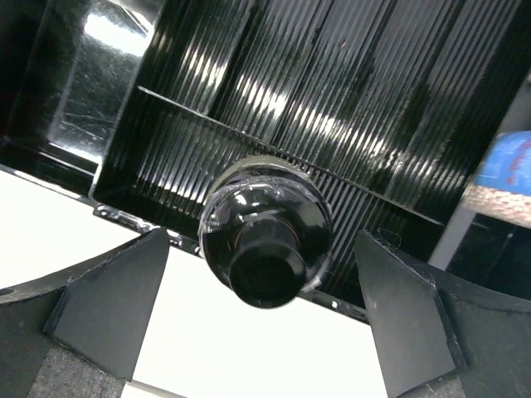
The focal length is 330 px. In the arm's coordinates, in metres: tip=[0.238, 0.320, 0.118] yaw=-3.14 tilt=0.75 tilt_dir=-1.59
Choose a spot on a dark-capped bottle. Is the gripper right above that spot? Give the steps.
Dark-capped bottle: at (265, 244)
Where the gripper would land: (260, 237)
Gap right in the image ~ 0.003 m
Gap up in the image ~ 0.010 m, ignoring height (the point only appears below the landing spot because of the viewpoint)
Image right, in the arm's axes = (cos(yaw), sin(yaw)) = (cos(-3.14), sin(-3.14)) = (-1.000, -0.002)
Image up, in the arm's axes = (-sin(yaw), cos(yaw)) = (0.002, -1.000)
Move = gap right * image right + gap up * image up = 0.003 * (-1.000, -0.002) + 0.010 * (0.002, -1.000) = (-0.003, -0.010) m
Goal = tip + move = (0.238, 0.320) + (-0.003, -0.010) = (0.235, 0.310) m
Length of the move = sqrt((-0.003)**2 + (-0.010)**2) = 0.010 m
Lined up (within 0.02 m)? 0.010 < 0.02, so yes
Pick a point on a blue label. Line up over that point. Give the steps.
Blue label: at (506, 170)
Where the gripper would land: (260, 237)
Gap right in the image ~ 0.141 m
Gap up in the image ~ 0.029 m
Image right, in the arm's axes = (cos(yaw), sin(yaw)) = (cos(-3.14), sin(-3.14)) = (-1.000, -0.002)
Image up, in the arm's axes = (-sin(yaw), cos(yaw)) = (0.002, -1.000)
Move = gap right * image right + gap up * image up = 0.141 * (-1.000, -0.002) + 0.029 * (0.002, -1.000) = (-0.141, -0.029) m
Goal = tip + move = (0.238, 0.320) + (-0.141, -0.029) = (0.097, 0.291) m
Length of the move = sqrt((-0.141)**2 + (-0.029)**2) = 0.144 m
Lined up already (within 0.02 m)? 0.144 >= 0.02, so no
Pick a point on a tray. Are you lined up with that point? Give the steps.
Tray: at (290, 83)
Where the gripper would land: (260, 237)
Gap right in the image ~ 0.018 m
Gap up in the image ~ 0.087 m
Image right, in the arm's axes = (cos(yaw), sin(yaw)) = (cos(-3.14), sin(-3.14)) = (-1.000, -0.002)
Image up, in the arm's axes = (-sin(yaw), cos(yaw)) = (0.002, -1.000)
Move = gap right * image right + gap up * image up = 0.018 * (-1.000, -0.002) + 0.087 * (0.002, -1.000) = (-0.018, -0.087) m
Goal = tip + move = (0.238, 0.320) + (-0.018, -0.087) = (0.220, 0.233) m
Length of the move = sqrt((-0.018)**2 + (-0.087)**2) = 0.089 m
Lined up (within 0.02 m)? 0.089 >= 0.02, so no
